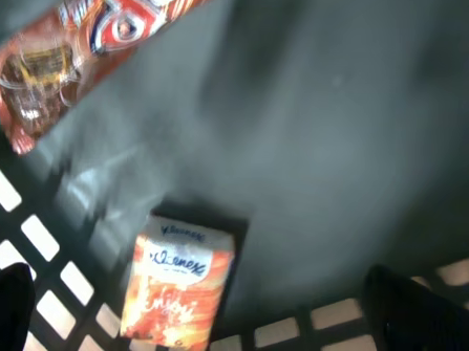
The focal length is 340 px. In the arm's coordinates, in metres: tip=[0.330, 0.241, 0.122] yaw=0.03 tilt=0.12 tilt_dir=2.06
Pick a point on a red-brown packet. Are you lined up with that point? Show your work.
Red-brown packet: pixel (34, 78)
Where the gripper would land: (205, 159)
Error right in the picture ≈ -0.086 m
Error up in the picture ≈ 0.046 m
Picture right, in the arm's axes = (cos(yaw), sin(yaw)) = (cos(0.03), sin(0.03)) = (1.000, 0.030)
Picture up, in the arm's axes = (-sin(yaw), cos(yaw)) = (-0.030, 1.000)
Move = error right × picture right + error up × picture up = -0.086 × (1.000, 0.030) + 0.046 × (-0.030, 1.000) = (-0.087, 0.043) m
Goal = tip + move = (0.330, 0.241) + (-0.087, 0.043) = (0.243, 0.284) m
Length of the move = √((-0.087)² + 0.043²) = 0.097 m
Lined up (within 0.02 m)? 0.097 ≥ 0.02, so no
